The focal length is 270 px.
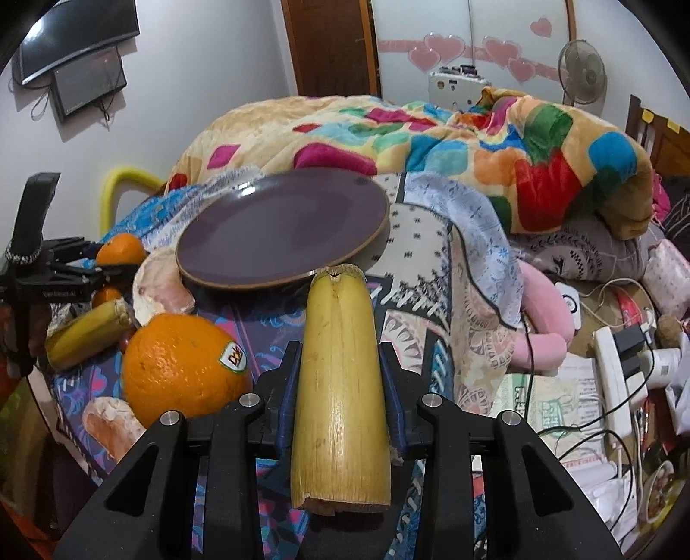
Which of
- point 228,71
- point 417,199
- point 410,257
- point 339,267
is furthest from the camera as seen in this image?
point 228,71

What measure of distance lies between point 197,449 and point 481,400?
30.4 centimetres

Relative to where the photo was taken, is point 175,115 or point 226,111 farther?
point 226,111

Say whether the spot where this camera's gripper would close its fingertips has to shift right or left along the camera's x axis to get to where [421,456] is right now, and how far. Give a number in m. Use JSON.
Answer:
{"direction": "right", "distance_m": 0.023}

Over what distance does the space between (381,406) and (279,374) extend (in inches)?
1.46

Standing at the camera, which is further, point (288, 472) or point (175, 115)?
point (175, 115)

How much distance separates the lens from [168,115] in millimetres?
1115

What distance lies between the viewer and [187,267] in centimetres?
18.6

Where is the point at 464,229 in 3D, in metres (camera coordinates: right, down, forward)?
(0.135, -0.059, 0.257)

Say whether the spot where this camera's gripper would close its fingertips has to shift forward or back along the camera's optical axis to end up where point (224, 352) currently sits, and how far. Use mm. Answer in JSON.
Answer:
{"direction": "back", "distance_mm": 20}

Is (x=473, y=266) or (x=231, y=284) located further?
(x=473, y=266)

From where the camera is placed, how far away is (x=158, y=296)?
0.570ft

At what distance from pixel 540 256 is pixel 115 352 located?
611 millimetres

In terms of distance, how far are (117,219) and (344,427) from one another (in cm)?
152.8

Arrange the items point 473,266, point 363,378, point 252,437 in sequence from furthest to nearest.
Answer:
point 473,266
point 363,378
point 252,437

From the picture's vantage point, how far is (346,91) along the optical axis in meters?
2.121

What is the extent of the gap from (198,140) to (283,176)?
2.074 feet

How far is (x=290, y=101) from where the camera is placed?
0.827 m

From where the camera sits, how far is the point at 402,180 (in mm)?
322

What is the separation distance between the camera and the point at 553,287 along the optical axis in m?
0.325

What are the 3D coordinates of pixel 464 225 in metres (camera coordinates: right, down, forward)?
(0.139, -0.065, 0.263)

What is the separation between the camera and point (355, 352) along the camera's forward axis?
9.6 centimetres

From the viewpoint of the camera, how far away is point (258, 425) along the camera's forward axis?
0.220 feet

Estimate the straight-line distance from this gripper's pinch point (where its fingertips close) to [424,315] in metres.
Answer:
0.062

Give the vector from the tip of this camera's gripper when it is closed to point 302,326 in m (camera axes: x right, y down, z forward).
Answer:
(-0.023, -0.011, 0.033)

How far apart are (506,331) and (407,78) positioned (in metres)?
1.952

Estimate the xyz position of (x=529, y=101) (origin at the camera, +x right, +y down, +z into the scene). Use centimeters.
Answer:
(46.6, -44.6, 39.8)
